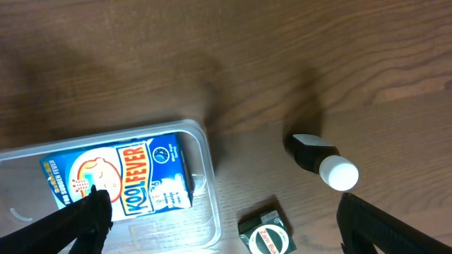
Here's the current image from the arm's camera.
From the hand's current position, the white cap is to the right.
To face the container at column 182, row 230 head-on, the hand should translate 2.5 inches to the left and 8.6 inches down.
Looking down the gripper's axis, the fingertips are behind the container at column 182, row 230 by 7.0 inches.
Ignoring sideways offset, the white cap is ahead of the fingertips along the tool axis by 4.3 inches.
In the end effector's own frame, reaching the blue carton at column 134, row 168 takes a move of 4.6 inches to the left, 3.9 inches down and 6.8 inches forward.
